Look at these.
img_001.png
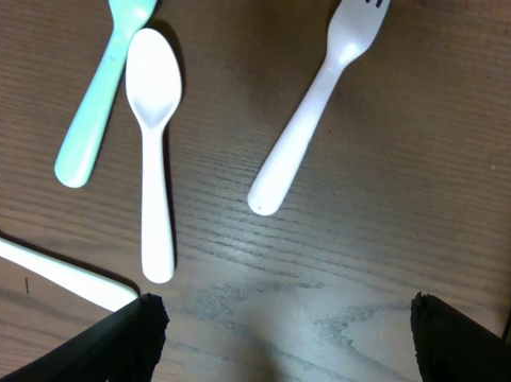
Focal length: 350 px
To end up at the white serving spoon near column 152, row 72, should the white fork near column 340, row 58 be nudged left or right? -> Left.
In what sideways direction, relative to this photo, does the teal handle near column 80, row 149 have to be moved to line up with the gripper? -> Right.
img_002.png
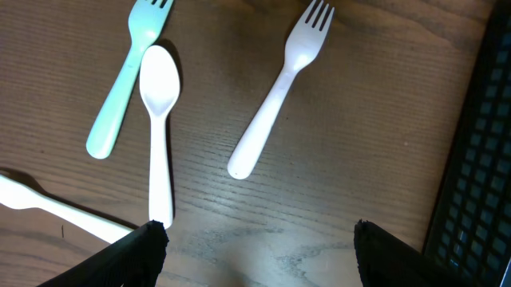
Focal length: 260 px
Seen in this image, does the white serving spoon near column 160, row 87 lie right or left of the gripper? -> Left.
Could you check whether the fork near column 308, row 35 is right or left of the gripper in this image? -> Right.
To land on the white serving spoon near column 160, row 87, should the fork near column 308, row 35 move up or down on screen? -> Down.
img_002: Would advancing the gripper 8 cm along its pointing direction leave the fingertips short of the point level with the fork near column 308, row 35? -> Yes.
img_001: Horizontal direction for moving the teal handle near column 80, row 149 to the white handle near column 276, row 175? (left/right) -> Right.
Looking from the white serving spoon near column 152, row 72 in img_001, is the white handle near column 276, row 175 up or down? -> Down.
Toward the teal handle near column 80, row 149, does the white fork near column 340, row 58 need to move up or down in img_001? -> Down.
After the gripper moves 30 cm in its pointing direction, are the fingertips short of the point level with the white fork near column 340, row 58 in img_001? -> No.
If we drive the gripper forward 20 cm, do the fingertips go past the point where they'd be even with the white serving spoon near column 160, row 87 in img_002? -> Yes.
